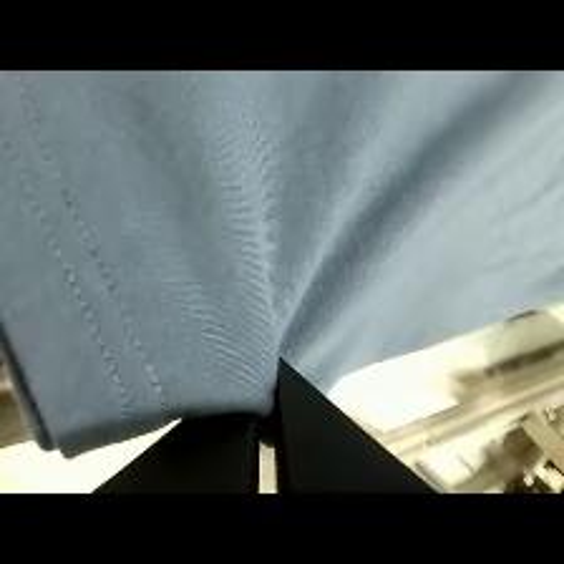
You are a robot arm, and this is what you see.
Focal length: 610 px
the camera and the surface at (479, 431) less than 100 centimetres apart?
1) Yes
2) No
1)
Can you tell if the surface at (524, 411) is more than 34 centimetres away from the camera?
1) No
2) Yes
2)
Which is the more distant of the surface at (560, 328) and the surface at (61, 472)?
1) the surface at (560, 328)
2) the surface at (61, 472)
1)
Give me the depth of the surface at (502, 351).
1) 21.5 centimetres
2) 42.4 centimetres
2)
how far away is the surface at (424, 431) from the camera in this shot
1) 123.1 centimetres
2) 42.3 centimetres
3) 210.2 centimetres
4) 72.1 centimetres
2)
